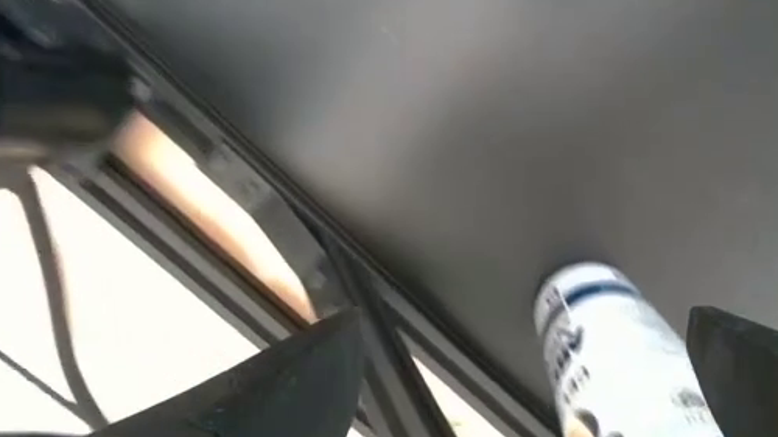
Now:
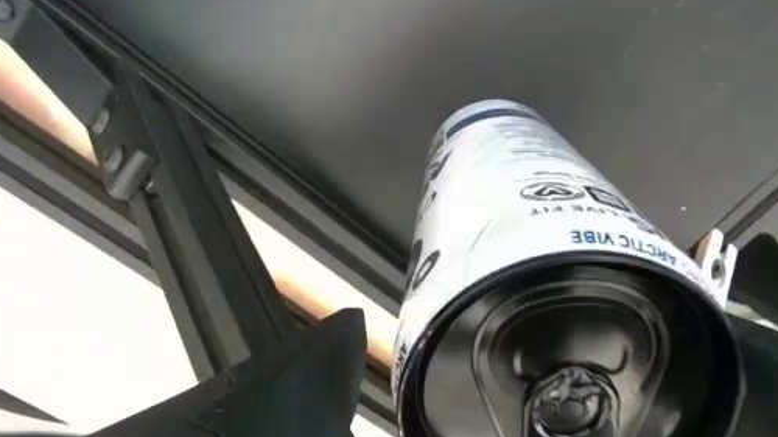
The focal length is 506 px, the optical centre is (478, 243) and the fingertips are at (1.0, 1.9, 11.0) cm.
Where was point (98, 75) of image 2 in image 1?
[314, 243]
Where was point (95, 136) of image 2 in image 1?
[311, 290]
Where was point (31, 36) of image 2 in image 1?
[268, 210]
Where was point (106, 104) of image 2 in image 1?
[320, 267]
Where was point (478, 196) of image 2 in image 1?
[640, 393]
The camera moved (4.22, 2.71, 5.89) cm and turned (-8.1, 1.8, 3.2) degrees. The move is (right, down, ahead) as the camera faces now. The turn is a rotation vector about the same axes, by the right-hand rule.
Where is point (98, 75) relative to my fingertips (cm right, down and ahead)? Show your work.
Match in image 1: (314, 243)
Lens distortion: small
Without the rotation = (314, 243) rotated by (8.1, -1.8, -3.2) degrees = (293, 180)
Shift in x = 293 − 98 = 195 px
Pixels from centre = 293 − 478 = -185 px
Depth = (focal length × move right − pixels from centre × move ahead) ÷ shift = (506 × 4.22 − (-185) × 5.89) ÷ 195 = (2135.32 − (-1089.65)) ÷ 195 = 3224.97 ÷ 195 = 16.5 cm
Right of the camera ≈ -12.6 cm
Down from the camera ≈ -5.6 cm
Offset = (right, down, depth) − fingertips = (-12.6, -5.6, 16.5) − (1.0, 1.9, 11.0) = (-13.6, -7.5, 5.5) cm
If I closed now, would that point be between the fingertips? no
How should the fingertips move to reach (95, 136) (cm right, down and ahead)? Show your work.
Match in image 1: (311, 290)
Lens distortion: small
Without the rotation = (311, 290) rotated by (8.1, -1.8, -3.2) degrees = (295, 228)
Shift in x = 295 − 95 = 200 px
Pixels from centre = 295 − 478 = -183 px
Depth = (focal length × move right − pixels from centre × move ahead) ÷ shift = (506 × 4.22 − (-183) × 5.89) ÷ 200 = (2135.32 − (-1077.87)) ÷ 200 = 3213.19 ÷ 200 = 16.1 cm
Right of the camera ≈ -12.4 cm
Down from the camera ≈ -3.5 cm
Offset = (right, down, depth) − fingertips = (-12.4, -3.5, 16.1) − (1.0, 1.9, 11.0) = (-13.4, -5.4, 5.1) cm
If I closed now, would that point be between the fingertips? no
